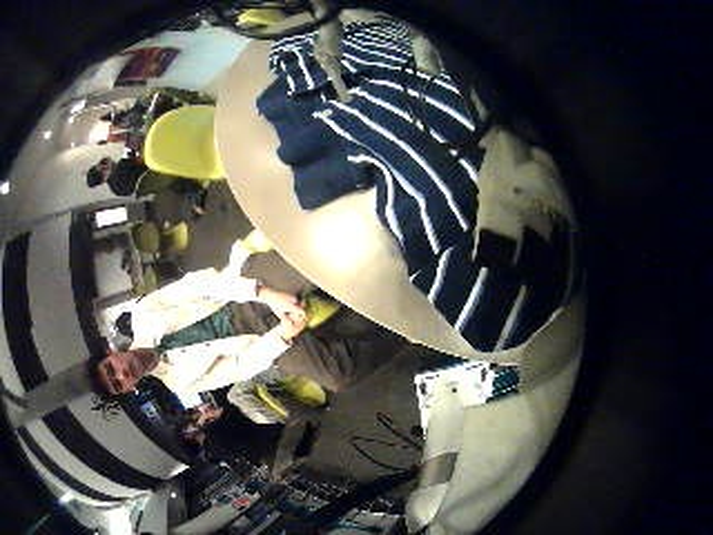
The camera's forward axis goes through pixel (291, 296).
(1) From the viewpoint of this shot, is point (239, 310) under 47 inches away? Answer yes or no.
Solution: Yes
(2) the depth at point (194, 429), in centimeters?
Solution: It's 91.7 centimeters away.
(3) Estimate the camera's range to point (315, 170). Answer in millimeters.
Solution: 152 millimeters.
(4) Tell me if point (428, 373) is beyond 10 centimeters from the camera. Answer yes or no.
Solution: Yes
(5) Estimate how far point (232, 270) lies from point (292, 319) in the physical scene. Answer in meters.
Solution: Looks like 0.327 meters.
